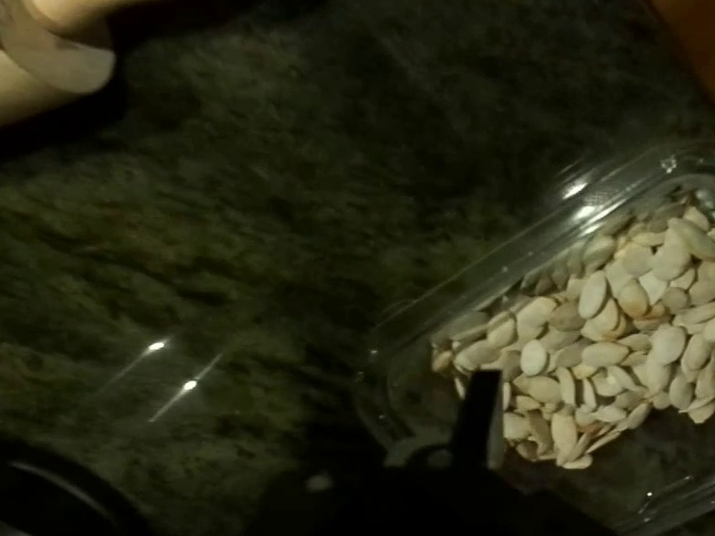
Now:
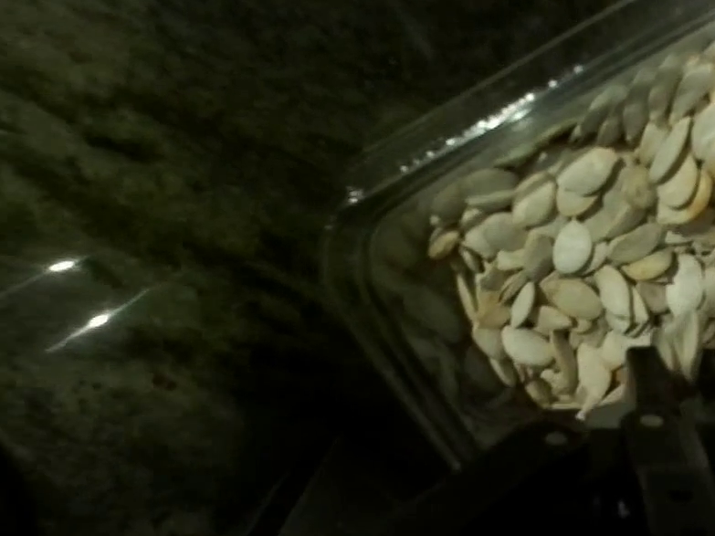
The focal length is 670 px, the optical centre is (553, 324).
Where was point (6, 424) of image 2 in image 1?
[135, 489]
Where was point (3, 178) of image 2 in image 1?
[123, 323]
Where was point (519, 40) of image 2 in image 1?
[475, 206]
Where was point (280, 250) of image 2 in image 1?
[321, 358]
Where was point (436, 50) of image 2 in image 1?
[418, 217]
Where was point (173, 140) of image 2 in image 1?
[238, 289]
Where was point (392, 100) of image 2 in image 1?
[390, 252]
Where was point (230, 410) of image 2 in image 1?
[295, 470]
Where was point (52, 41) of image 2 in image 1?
[150, 231]
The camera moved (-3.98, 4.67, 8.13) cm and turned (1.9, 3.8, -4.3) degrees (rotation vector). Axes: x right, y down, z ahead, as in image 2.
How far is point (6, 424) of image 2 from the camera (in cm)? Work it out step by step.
Match in image 1: (135, 489)
Lens distortion: small
Without the rotation = (135, 489) rotated by (-1.9, -3.8, 4.3) degrees = (54, 486)
Parallax in y = 486 - 424 = 62 px
Pixels from centre = 486 - 324 = 162 px
Depth = (focal length * move down - pixels from centre * move ahead) / parallax = (670 * 4.67 - 162 * 8.13) / 62 = (3128.9 - 1317.06) / 62 = 1811.84 / 62 = 29.2 cm
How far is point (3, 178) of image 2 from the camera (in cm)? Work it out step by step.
Match in image 1: (123, 323)
Lens distortion: small
Without the rotation = (123, 323) rotated by (-1.9, -3.8, 4.3) degrees = (58, 310)
Parallax in y = 310 - 178 = 132 px
Pixels from centre = 310 - 324 = -14 px
Depth = (focal length * move down - pixels from centre * move ahead) / parallax = (670 * 4.67 - (-14) * 8.13) / 132 = (3128.9 - (-113.82)) / 132 = 3242.72 / 132 = 24.6 cm
